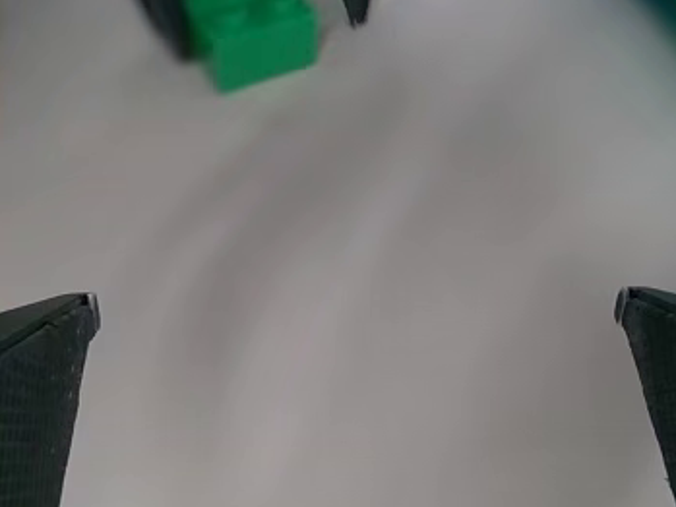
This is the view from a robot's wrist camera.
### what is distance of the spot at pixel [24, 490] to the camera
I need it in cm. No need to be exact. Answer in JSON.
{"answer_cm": 7}

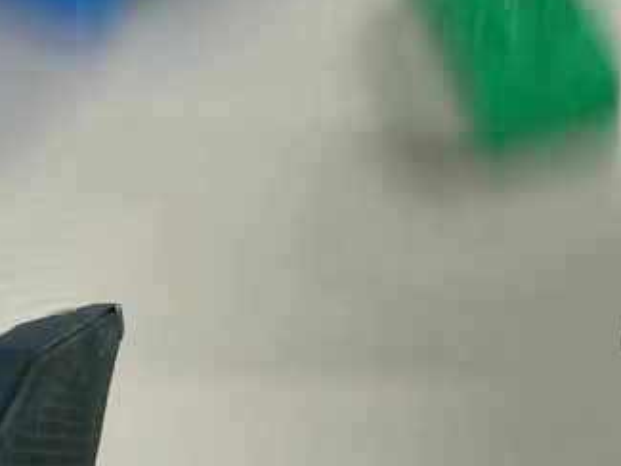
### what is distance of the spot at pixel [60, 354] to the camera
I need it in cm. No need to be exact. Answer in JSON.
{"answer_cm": 8}

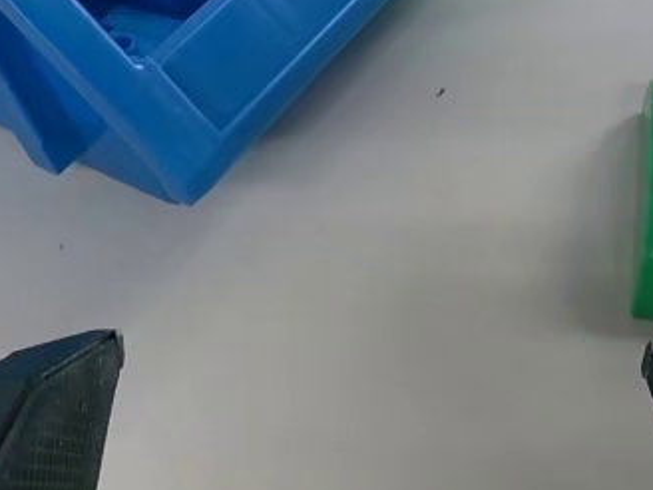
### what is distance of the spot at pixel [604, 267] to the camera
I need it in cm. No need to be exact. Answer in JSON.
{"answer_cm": 16}

